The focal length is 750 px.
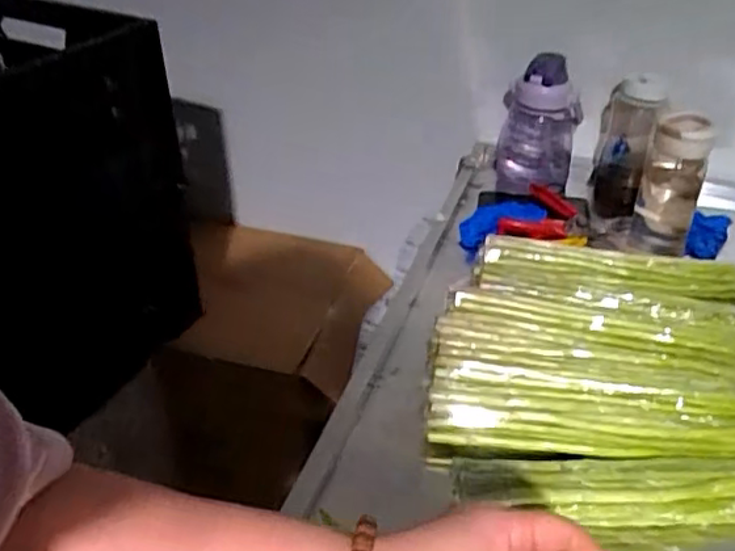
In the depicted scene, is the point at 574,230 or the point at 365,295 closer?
the point at 574,230

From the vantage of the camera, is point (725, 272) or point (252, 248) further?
point (252, 248)

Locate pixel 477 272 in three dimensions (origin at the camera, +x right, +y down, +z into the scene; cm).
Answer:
(13.6, -0.4, 91.6)

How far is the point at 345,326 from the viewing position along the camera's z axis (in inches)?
52.24

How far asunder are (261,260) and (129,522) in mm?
1034

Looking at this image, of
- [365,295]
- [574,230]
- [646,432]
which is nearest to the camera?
[646,432]

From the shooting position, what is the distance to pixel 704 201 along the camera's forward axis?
1144 mm

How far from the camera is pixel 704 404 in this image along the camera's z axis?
699 mm

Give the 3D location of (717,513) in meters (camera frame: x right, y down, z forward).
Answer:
(0.308, 0.210, 0.633)

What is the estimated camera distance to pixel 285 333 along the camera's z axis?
1341 mm

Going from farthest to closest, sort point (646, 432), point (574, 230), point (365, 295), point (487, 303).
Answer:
point (365, 295), point (574, 230), point (487, 303), point (646, 432)

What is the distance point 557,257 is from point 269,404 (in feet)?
1.52

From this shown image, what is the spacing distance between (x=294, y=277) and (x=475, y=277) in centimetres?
53.2

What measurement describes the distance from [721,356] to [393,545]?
0.55 metres

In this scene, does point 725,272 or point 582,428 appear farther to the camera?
point 725,272

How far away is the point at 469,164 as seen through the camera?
1.20m

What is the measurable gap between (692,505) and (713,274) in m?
0.37

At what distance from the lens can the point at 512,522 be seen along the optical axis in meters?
0.36

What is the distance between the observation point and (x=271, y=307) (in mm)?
1356

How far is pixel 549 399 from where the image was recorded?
71.1 cm

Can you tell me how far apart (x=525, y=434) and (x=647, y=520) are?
130 mm

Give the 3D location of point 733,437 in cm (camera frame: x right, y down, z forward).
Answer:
(34.7, 15.4, 68.2)

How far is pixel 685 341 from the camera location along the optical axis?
797 mm
